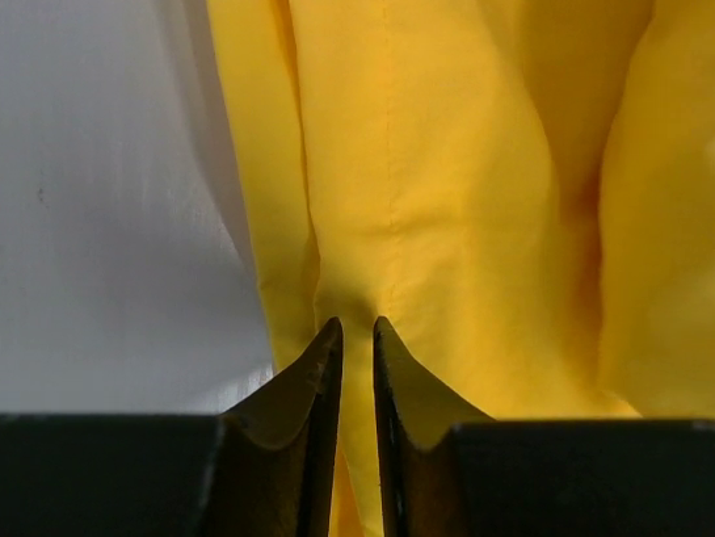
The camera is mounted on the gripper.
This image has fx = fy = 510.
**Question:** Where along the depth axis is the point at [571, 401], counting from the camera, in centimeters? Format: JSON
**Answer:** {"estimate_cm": 16.2}

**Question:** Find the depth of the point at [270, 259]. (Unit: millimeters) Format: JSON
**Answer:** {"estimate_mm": 132}

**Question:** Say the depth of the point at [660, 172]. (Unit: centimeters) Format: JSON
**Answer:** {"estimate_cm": 12.8}

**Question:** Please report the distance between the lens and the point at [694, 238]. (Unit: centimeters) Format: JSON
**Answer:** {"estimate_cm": 12.3}

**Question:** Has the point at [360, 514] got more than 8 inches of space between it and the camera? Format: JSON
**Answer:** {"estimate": false}

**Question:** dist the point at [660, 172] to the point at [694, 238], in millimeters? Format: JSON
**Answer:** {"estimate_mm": 18}

